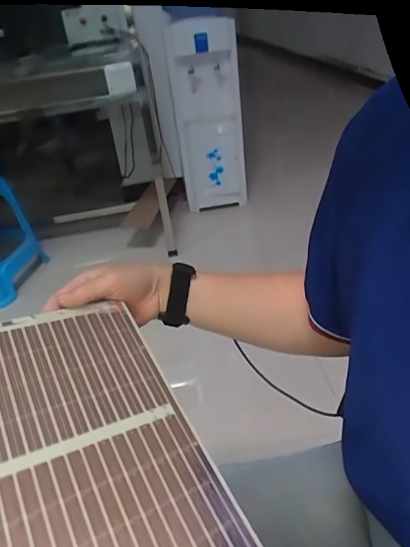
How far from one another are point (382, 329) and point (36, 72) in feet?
4.75

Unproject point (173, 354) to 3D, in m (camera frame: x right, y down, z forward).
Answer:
(-0.139, 0.352, 1.851)

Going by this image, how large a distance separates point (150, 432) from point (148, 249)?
4.785 feet

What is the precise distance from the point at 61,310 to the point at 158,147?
1575mm

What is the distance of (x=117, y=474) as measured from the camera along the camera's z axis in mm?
295

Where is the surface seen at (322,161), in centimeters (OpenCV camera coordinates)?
(56.3, -53.3, 202.6)

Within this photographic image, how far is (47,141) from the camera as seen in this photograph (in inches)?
105.94

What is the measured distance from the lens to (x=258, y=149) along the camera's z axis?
73.98 inches

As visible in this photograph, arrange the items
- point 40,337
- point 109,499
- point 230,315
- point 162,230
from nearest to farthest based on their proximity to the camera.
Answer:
1. point 109,499
2. point 40,337
3. point 230,315
4. point 162,230

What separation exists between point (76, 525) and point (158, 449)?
2.97 inches

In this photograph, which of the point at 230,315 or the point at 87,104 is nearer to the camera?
the point at 230,315

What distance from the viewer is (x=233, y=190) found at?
186.2 cm

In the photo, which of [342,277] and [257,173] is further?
[257,173]

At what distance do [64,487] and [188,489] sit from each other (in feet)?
0.28

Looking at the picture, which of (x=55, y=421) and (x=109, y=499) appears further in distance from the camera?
(x=55, y=421)

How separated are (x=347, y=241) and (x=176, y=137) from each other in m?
1.63

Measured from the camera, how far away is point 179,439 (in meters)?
0.33

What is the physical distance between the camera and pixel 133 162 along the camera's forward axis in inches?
72.66

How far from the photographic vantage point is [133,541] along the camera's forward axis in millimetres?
266

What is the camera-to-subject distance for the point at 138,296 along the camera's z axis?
0.44 metres

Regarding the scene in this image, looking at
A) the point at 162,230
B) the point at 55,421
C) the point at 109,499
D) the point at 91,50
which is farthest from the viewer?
the point at 162,230

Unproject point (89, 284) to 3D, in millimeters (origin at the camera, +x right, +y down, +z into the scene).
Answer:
(-111, 11, 407)

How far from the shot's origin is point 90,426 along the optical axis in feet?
1.04
